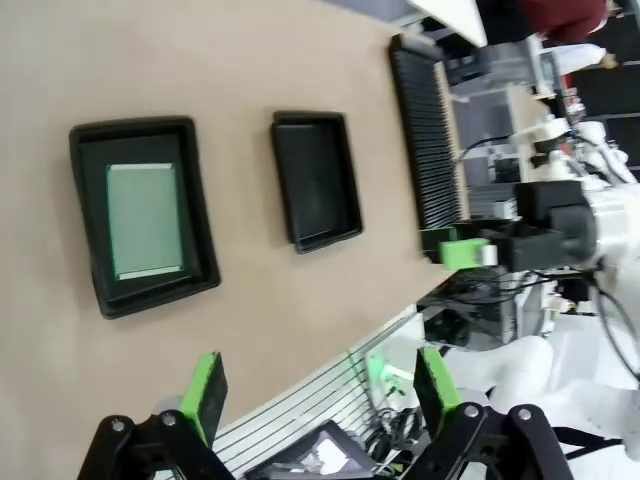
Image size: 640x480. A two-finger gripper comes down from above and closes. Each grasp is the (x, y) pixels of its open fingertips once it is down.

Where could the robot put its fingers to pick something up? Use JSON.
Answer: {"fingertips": [[265, 196], [294, 188]]}

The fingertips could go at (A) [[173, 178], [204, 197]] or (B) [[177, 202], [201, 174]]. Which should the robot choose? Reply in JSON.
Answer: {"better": "B", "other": "off_balance"}

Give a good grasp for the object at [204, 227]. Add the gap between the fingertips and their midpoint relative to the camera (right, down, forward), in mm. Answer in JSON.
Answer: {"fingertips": [[71, 228], [103, 220]], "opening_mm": 35, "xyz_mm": [-230, -20, 303]}

